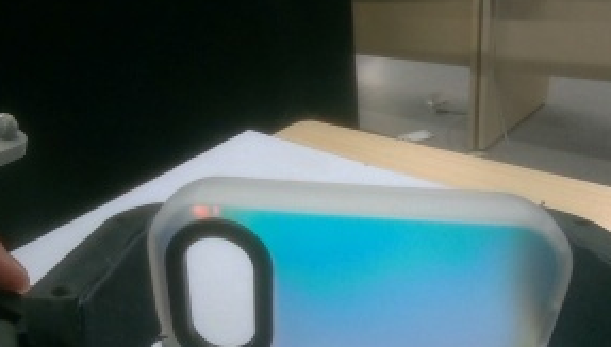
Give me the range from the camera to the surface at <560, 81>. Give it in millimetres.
2256
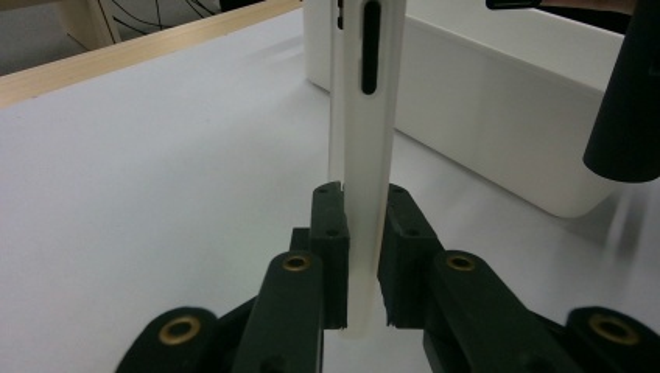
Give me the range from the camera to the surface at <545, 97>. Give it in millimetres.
195
